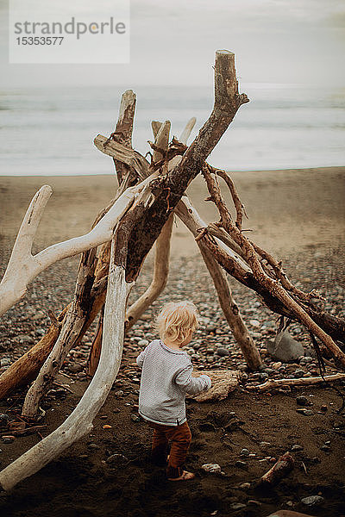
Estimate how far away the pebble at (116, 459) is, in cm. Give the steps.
Edge pixels: (106, 459), (128, 459)
True span ≈ 10.8 cm
Apparent span = 128 − 106 = 22 px
Focal length ≈ 590 px
Distance from the camera = focal length × true span / apparent span = 590 × 10.8 / 22 = 289.6 cm
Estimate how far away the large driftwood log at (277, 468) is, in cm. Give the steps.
Edge pixels: (291, 454), (263, 485)
True span ≈ 19.8 cm
Apparent span = √((291 − 263)² + (485 − 454)²) = 42 px
Distance from the camera = focal length × true span / apparent span = 590 × 19.8 / 42 = 278.1 cm
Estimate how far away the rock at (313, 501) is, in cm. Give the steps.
Edge pixels: (301, 503), (323, 498)
True span ≈ 10.0 cm
Apparent span = √((323 − 301)² + (503 − 498)²) = 23 px
Distance from the camera = focal length × true span / apparent span = 590 × 10.0 / 23 = 256.5 cm
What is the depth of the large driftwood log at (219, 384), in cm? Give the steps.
Edge pixels: (187, 396), (239, 372)
True span ≈ 37.6 cm
Apparent span = √((239 − 187)² + (396 − 372)²) = 57 px
Distance from the camera = focal length × true span / apparent span = 590 × 37.6 / 57 = 389.2 cm
